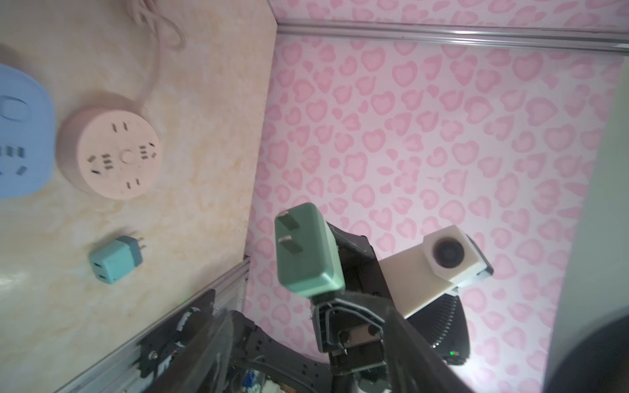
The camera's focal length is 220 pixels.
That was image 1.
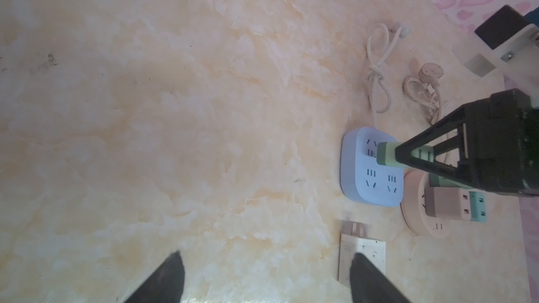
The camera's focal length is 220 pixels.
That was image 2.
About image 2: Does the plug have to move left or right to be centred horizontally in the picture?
Left.
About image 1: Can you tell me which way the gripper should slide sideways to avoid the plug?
Right.
